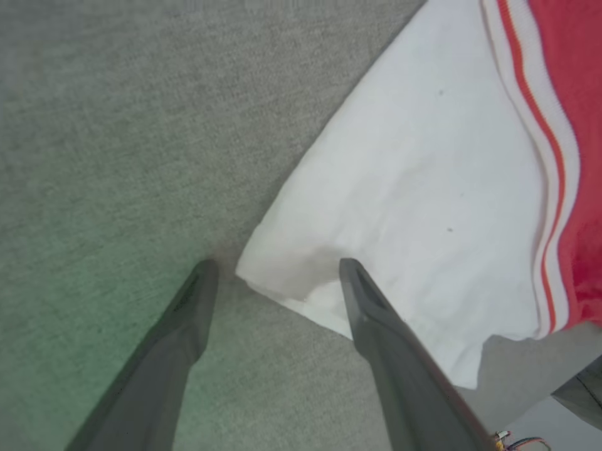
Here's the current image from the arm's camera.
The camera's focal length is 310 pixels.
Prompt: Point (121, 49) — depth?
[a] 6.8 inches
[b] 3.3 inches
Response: [b]

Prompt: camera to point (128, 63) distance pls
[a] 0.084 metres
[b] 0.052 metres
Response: [a]

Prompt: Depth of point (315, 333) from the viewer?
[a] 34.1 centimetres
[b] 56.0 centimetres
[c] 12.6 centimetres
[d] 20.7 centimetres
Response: [c]

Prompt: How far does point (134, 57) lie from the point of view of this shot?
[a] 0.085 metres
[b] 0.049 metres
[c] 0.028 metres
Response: [a]

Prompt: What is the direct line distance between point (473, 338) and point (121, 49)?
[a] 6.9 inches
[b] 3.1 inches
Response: [a]

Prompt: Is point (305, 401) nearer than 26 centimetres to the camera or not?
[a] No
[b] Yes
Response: [b]

